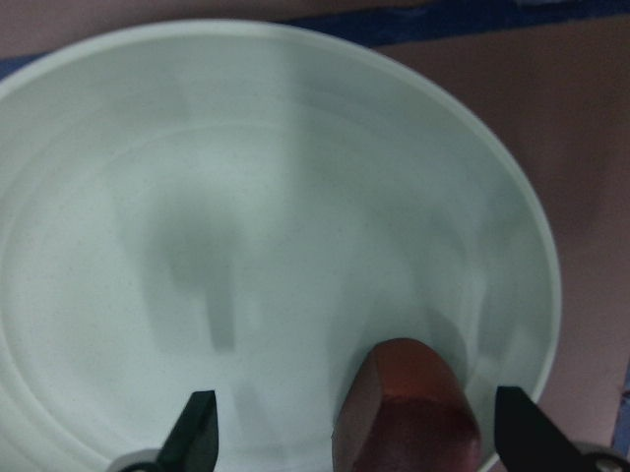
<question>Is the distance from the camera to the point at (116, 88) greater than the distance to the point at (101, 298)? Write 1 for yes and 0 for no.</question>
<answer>0</answer>
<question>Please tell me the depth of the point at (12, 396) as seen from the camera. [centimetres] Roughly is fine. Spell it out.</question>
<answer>fifteen centimetres</answer>
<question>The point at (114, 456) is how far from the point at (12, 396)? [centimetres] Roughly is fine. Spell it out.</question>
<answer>four centimetres</answer>
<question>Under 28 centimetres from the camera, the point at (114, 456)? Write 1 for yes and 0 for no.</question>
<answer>1</answer>
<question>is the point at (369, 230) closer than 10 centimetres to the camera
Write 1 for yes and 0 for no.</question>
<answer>0</answer>
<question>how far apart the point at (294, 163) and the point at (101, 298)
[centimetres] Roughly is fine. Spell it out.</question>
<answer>eight centimetres</answer>
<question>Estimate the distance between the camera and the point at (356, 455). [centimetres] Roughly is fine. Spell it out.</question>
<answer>fifteen centimetres</answer>
